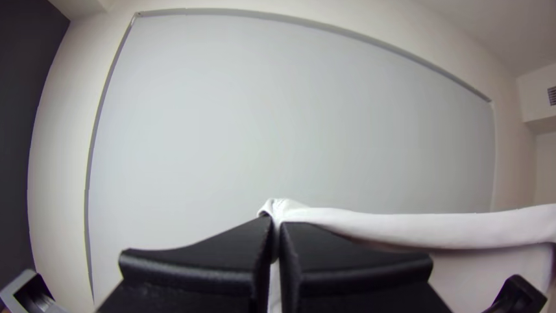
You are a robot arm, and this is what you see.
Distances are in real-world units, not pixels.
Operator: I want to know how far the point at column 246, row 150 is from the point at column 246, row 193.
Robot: 4.8 inches.
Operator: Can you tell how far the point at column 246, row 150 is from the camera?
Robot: 24.9 inches.
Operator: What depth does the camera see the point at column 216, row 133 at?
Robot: 24.9 inches.
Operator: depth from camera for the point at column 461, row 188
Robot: 26.0 inches.
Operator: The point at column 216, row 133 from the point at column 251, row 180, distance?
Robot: 6.7 inches.
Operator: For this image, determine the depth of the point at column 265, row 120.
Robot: 25.2 inches.
